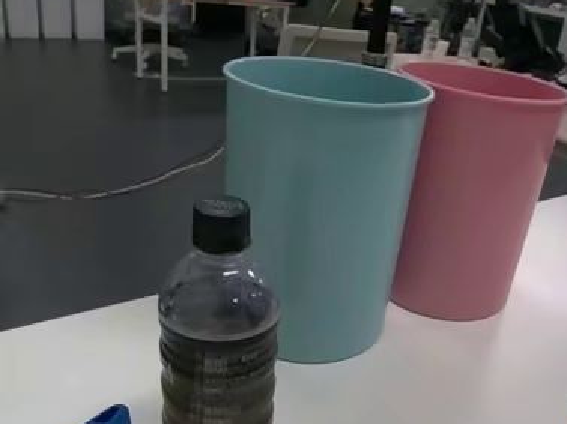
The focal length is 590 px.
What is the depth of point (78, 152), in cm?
320.2
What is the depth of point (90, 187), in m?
2.809
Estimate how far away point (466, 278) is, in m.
0.564
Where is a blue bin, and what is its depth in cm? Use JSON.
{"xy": [316, 205], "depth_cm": 42.5}
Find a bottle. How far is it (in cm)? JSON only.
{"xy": [218, 369], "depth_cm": 32.0}
